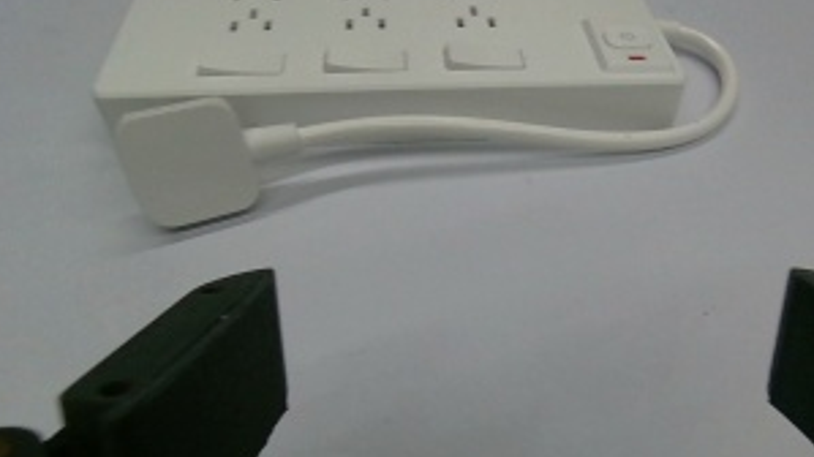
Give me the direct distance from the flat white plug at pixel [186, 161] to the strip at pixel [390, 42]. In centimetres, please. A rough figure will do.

9

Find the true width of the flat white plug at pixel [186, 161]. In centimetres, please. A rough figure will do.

3

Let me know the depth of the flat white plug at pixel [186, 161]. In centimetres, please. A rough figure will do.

18

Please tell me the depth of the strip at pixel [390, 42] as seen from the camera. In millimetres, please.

226

